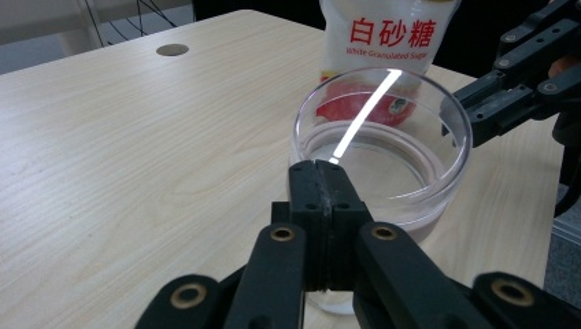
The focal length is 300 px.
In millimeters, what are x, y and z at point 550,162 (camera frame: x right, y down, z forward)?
(270, -2, 307)

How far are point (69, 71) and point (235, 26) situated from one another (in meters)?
0.28

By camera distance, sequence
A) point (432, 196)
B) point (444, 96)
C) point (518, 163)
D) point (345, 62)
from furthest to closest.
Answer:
point (518, 163), point (345, 62), point (444, 96), point (432, 196)

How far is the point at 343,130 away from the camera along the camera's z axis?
6.44 inches

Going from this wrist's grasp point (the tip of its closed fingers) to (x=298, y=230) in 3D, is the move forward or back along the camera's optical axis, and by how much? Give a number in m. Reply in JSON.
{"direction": "back", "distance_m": 0.040}

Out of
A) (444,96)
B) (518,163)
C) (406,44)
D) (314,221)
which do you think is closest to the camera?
(314,221)

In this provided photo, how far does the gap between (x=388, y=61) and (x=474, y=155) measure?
0.457ft

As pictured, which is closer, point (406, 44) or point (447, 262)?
point (447, 262)

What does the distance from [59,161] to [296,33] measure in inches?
16.48

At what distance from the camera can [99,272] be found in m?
0.19

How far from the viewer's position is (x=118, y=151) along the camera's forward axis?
0.911ft

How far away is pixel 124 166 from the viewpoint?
265 millimetres

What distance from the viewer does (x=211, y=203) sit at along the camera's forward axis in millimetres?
241

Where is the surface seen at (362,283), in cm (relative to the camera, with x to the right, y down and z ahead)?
(1.8, 3.0, 7.5)

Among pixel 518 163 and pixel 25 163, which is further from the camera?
pixel 518 163

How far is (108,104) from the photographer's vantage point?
33.2cm

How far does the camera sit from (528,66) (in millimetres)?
183

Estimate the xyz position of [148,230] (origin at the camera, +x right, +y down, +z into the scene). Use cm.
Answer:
(-10.5, 4.9, 21.9)

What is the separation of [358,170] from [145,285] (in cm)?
15.3

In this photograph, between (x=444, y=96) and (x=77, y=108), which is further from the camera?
(x=77, y=108)

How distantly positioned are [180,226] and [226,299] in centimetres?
17.8

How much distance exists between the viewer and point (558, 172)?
0.30 m

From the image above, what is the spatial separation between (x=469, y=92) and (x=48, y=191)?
0.32 m

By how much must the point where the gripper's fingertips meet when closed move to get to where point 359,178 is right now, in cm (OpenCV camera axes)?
(2.5, 0.0, 3.7)

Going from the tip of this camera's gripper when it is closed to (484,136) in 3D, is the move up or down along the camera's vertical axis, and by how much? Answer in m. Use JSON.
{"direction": "up", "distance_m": 0.024}

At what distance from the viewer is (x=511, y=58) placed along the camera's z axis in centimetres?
18.4

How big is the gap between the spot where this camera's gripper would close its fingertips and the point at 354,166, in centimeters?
4.9
